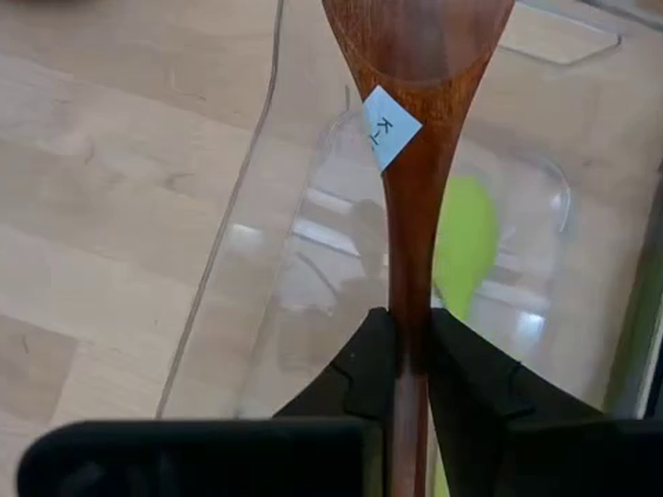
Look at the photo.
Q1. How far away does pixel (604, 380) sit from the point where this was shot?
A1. The camera is 9.1 in from pixel (604, 380).

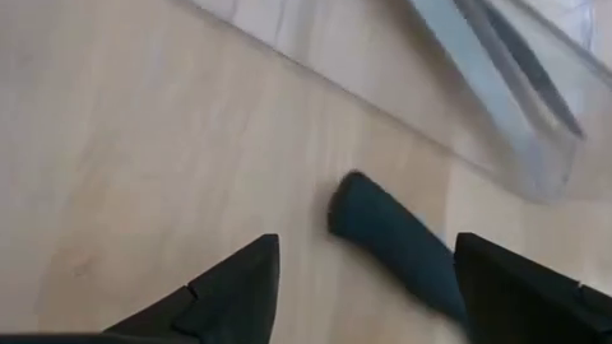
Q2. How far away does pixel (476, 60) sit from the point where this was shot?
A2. The camera is 8.0 in from pixel (476, 60).

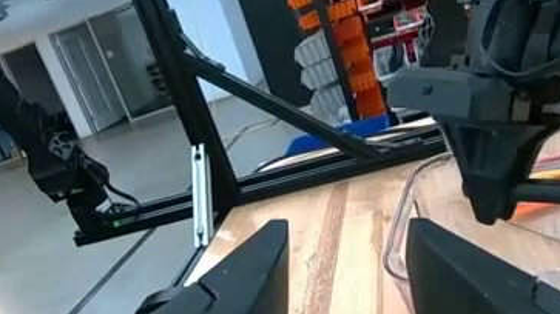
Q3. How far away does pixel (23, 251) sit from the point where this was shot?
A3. The camera is 150.0 in from pixel (23, 251).

